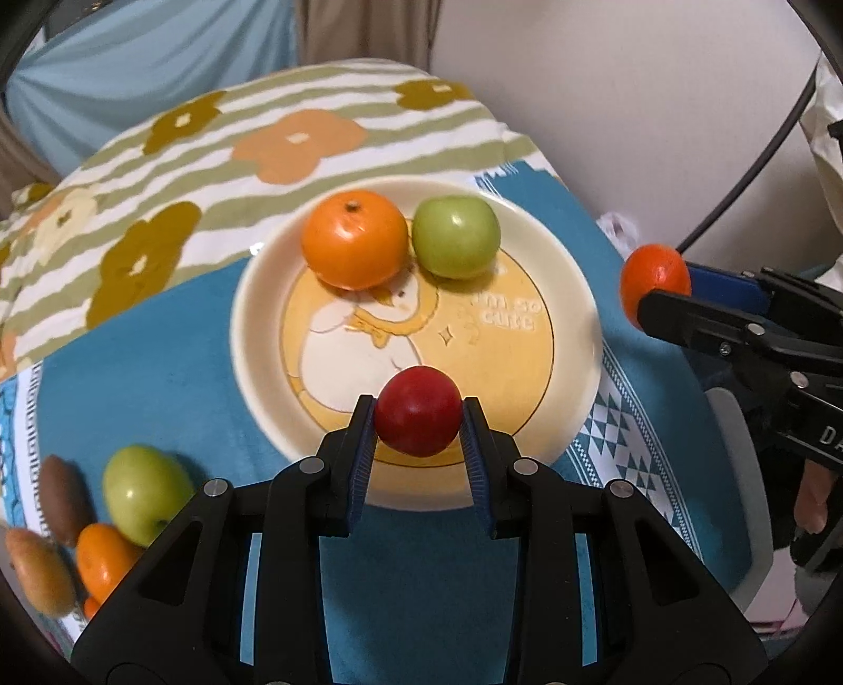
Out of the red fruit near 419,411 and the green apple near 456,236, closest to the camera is the red fruit.
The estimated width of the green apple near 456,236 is 5.1 cm.
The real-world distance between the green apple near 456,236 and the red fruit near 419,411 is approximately 10.3 cm.
